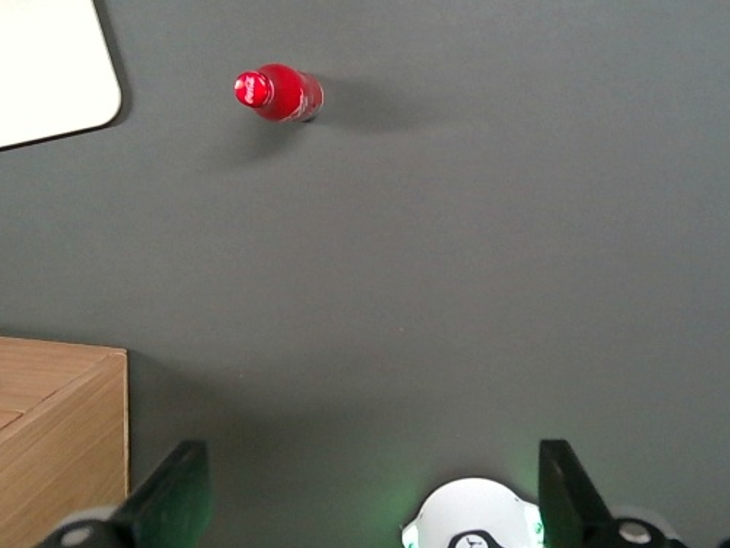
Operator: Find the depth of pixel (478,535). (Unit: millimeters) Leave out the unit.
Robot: 669
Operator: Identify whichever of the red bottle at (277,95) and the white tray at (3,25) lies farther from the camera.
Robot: white tray
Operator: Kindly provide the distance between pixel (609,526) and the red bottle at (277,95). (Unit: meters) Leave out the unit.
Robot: 0.471
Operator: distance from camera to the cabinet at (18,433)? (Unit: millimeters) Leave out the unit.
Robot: 551
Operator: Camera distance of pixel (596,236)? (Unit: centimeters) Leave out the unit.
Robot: 64.5
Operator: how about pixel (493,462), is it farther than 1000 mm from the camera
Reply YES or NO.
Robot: NO.
